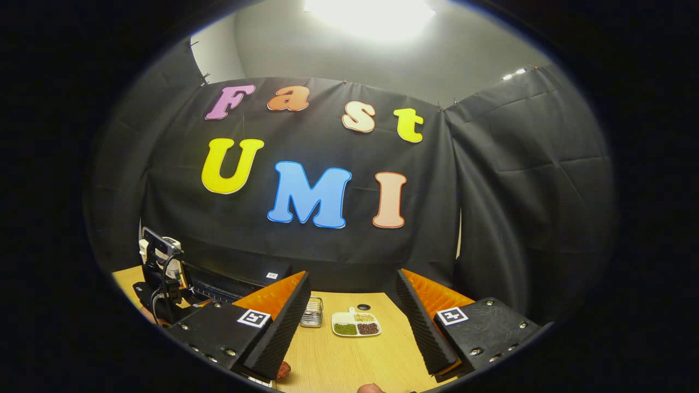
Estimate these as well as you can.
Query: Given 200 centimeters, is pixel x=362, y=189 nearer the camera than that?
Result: Yes
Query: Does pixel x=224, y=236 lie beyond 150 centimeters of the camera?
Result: No
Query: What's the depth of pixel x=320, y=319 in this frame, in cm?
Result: 41.2 centimeters
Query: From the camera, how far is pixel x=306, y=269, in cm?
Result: 67.9 centimeters
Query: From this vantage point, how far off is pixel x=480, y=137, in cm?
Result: 70.5 centimeters
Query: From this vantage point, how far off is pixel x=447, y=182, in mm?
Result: 833 millimeters
